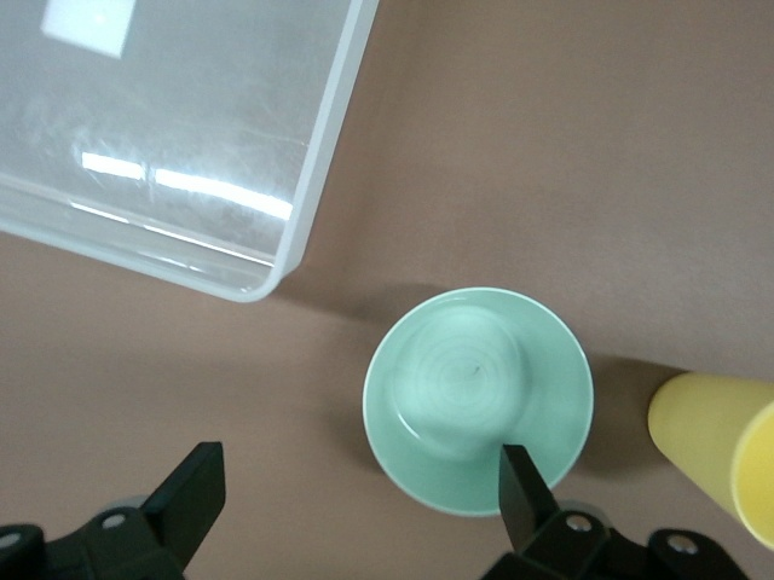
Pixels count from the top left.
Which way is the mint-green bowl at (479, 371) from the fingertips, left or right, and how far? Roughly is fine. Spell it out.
Right sixty-three millimetres.
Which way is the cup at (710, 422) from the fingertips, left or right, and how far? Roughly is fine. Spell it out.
Right one hundred seventy-two millimetres.
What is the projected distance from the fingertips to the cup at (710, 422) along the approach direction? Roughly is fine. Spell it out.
Seventy millimetres.
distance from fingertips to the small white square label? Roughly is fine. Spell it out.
Two hundred eighty-six millimetres.
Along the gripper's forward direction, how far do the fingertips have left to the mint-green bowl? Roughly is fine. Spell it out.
One hundred nineteen millimetres.
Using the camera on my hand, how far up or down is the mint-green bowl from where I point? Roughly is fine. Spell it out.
Up six millimetres.
